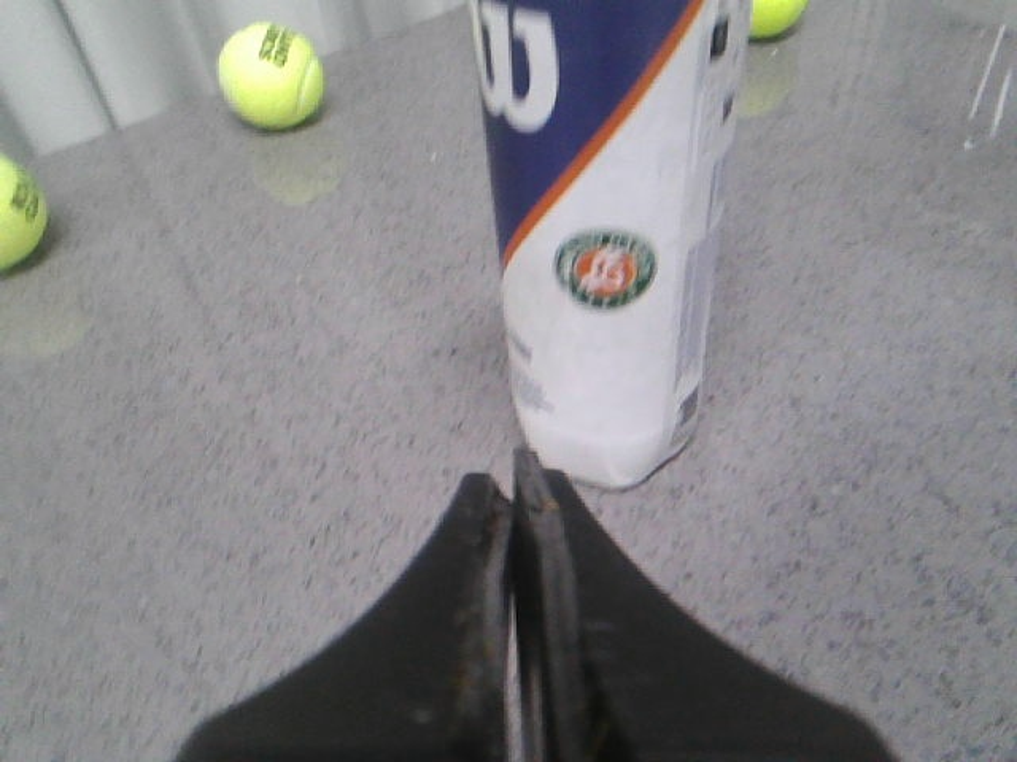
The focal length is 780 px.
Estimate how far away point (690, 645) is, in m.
0.072
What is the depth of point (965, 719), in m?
0.233
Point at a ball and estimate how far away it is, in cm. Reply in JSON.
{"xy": [270, 67], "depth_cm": 50.3}
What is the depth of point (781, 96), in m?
0.518
